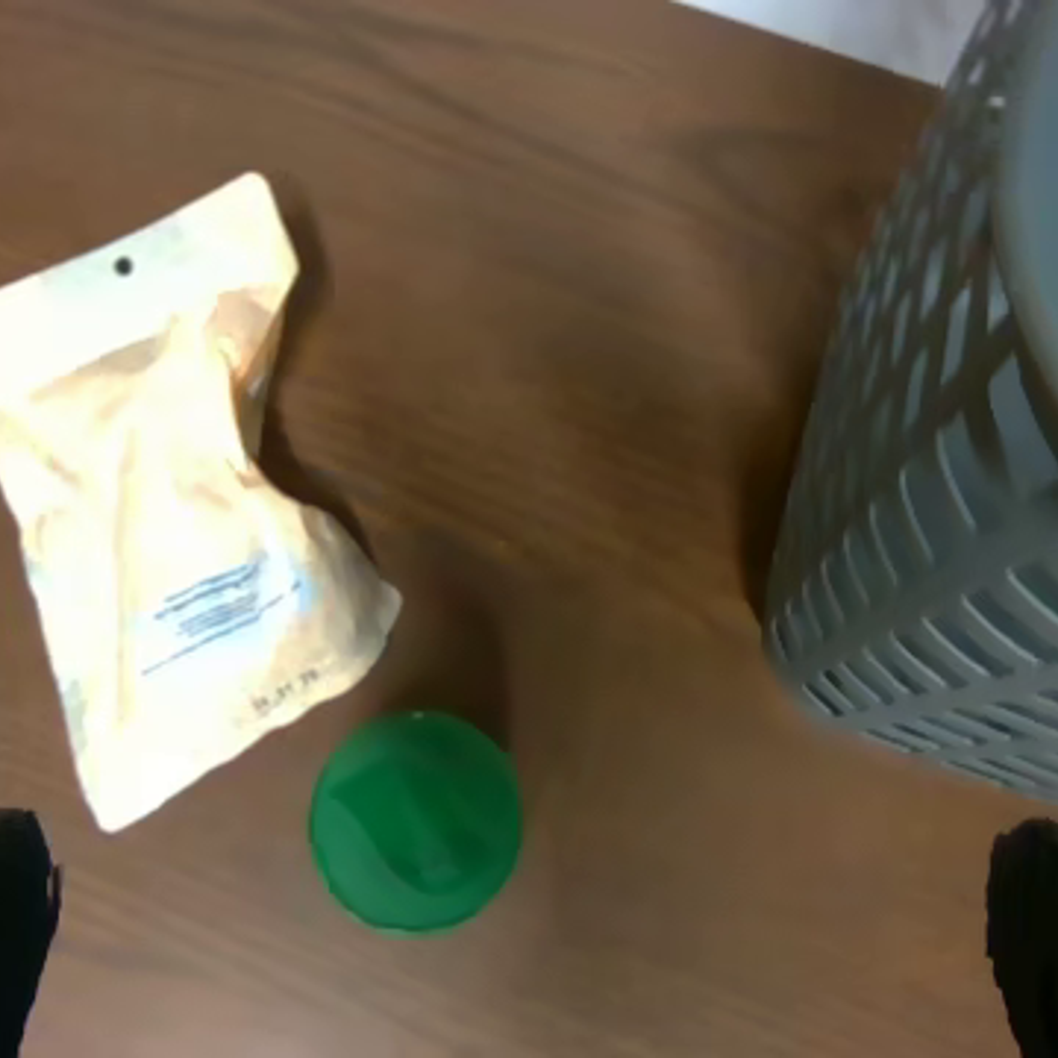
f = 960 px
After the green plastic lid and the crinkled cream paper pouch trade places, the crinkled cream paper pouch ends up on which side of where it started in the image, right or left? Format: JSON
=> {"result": "right"}
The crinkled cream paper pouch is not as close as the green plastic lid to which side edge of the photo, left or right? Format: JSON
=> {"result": "right"}
